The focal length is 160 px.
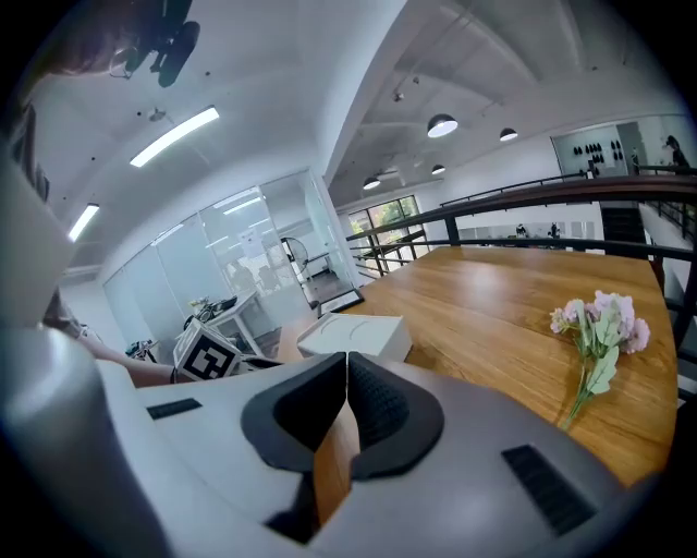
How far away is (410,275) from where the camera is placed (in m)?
0.720

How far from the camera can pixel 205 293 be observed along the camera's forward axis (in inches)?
88.13

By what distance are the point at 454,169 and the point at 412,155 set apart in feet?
6.628

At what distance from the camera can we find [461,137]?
13.512 feet

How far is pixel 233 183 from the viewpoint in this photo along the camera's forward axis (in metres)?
2.188

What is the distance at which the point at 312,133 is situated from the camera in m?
2.336

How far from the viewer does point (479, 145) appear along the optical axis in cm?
379.1

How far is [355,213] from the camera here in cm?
654.4

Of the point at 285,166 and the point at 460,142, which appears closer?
the point at 285,166

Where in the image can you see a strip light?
(174,134)

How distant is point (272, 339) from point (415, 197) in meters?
8.033

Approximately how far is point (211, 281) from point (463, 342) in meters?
3.223

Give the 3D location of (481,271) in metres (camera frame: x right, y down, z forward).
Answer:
(0.470, -0.008, 0.495)

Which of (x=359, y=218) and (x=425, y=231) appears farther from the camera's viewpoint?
(x=425, y=231)

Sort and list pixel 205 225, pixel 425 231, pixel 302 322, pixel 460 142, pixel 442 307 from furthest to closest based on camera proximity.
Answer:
pixel 425 231 → pixel 460 142 → pixel 205 225 → pixel 302 322 → pixel 442 307

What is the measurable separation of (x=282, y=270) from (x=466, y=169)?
734.6cm

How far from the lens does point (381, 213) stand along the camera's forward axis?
6.925 m

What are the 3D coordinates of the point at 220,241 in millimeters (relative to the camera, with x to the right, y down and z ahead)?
(-2132, -539, 2260)
